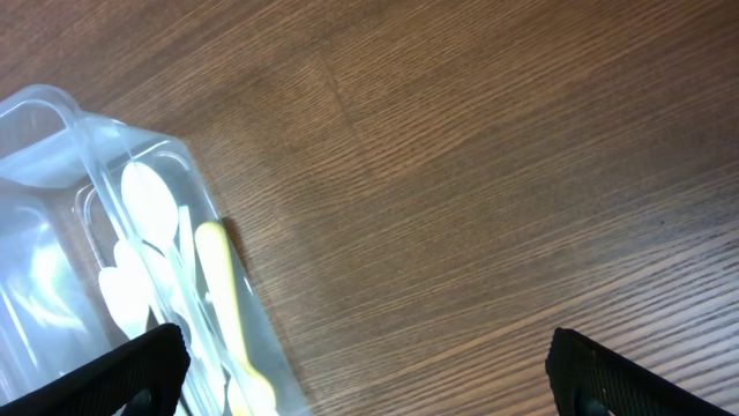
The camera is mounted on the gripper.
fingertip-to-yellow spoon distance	202 millimeters
